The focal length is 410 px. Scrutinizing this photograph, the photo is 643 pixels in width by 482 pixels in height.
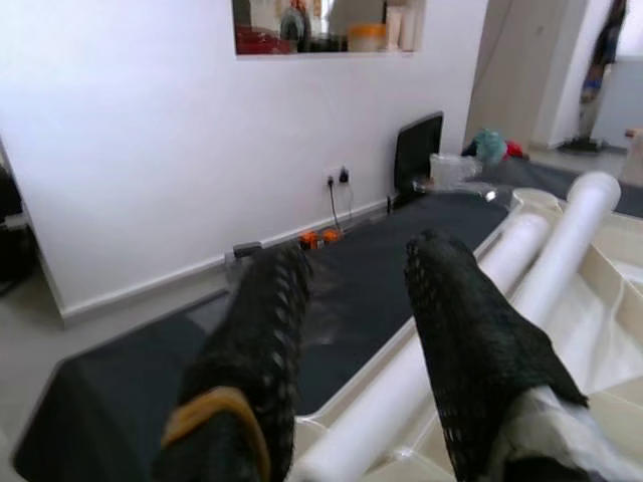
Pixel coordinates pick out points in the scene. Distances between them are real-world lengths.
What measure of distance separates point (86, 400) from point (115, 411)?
2.2 centimetres

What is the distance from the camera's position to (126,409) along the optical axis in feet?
0.808

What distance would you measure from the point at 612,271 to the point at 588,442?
0.309 metres

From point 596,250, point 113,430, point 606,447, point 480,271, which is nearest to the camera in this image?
point 606,447

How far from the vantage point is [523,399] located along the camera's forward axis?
64 millimetres

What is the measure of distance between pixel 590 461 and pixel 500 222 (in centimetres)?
45.5

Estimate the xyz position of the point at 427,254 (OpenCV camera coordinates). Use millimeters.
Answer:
(23, 4, 89)

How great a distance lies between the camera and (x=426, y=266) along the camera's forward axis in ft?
0.285

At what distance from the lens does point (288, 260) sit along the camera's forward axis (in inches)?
3.49

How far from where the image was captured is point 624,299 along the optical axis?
292 mm

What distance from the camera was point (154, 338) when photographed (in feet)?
0.988

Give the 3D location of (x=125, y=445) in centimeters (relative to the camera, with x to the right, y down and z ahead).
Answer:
(-11.0, 11.7, 22.7)

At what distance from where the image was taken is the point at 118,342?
0.971ft

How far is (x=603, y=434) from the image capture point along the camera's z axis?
0.060 metres

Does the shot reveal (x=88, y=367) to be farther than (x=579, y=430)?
Yes

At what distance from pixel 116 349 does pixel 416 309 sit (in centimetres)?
26.7

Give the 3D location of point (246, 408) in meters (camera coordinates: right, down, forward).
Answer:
(-0.012, 0.028, 0.067)

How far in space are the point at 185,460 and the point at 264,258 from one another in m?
0.041

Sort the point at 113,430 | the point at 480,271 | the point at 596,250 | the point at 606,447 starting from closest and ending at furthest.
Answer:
the point at 606,447
the point at 480,271
the point at 113,430
the point at 596,250

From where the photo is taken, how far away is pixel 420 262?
90mm

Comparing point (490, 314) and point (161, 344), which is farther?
point (161, 344)

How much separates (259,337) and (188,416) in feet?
0.055
